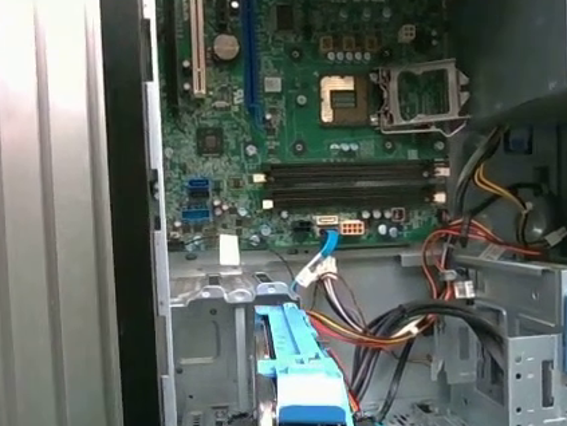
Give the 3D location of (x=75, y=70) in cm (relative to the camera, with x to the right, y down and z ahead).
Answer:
(-16.9, -11.6, 43.0)

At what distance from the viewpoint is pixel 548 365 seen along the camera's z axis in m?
0.312

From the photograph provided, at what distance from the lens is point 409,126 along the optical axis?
0.446 m

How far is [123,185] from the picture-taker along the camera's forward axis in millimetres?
265

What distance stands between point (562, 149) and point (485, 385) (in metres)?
0.222

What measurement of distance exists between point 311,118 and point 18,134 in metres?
0.238

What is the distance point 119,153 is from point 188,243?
16.6cm

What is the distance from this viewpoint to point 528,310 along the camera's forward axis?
34.4 centimetres

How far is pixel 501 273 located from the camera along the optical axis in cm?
37.5

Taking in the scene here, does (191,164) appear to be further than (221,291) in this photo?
Yes

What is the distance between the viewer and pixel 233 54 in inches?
16.75

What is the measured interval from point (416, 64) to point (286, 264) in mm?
194

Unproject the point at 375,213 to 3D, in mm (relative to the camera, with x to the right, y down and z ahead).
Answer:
(75, 1, 437)

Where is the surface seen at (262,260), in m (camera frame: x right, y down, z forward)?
(-0.018, 0.040, 0.436)

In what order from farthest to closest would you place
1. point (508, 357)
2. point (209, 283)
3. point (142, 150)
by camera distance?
point (209, 283)
point (508, 357)
point (142, 150)

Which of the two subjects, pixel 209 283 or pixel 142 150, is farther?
pixel 209 283

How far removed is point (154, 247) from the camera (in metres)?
0.272

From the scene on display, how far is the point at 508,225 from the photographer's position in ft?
1.536

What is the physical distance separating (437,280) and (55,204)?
32.3 centimetres

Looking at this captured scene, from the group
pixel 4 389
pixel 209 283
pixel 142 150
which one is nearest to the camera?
pixel 142 150

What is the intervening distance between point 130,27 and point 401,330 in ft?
0.939

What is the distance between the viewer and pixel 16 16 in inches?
16.73

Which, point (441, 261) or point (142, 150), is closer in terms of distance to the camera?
point (142, 150)
